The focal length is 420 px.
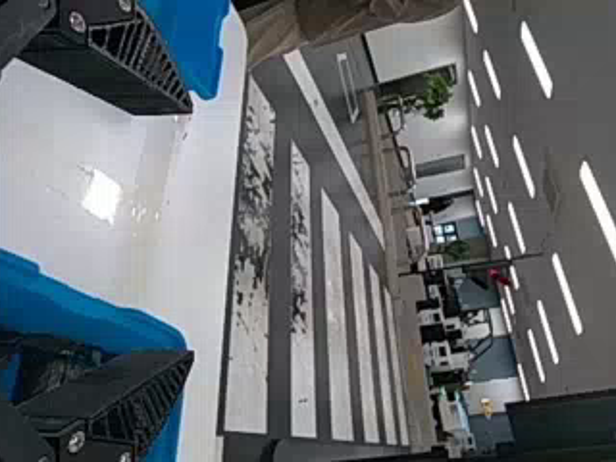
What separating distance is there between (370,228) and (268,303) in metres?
3.934

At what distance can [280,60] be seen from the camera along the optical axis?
366.2cm

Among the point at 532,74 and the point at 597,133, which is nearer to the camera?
the point at 597,133

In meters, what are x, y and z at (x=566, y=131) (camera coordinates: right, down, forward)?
(3.123, -1.200, 4.756)

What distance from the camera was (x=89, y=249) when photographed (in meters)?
0.427

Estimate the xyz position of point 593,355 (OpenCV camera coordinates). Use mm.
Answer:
(3939, 1718, 5404)

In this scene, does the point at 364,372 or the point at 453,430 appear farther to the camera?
the point at 453,430

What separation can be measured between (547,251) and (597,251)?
225.7 centimetres

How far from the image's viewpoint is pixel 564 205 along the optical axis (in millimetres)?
5406

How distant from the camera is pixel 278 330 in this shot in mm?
2566

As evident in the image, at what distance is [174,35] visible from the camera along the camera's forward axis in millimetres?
629

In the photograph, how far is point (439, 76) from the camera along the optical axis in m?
8.997

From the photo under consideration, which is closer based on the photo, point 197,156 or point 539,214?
point 197,156

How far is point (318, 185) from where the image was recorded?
13.364ft

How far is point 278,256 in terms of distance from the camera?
9.141ft

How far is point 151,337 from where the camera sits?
1.248 ft

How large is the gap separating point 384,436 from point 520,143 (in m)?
5.305

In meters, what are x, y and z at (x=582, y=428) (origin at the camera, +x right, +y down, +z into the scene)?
(0.881, 0.636, 1.262)

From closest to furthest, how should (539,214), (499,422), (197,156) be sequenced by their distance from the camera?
(197,156) < (539,214) < (499,422)

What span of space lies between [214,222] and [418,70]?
32.375 feet

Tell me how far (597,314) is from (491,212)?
475.9 cm

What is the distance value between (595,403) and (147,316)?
1.530 metres

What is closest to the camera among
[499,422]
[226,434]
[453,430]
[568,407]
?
[568,407]
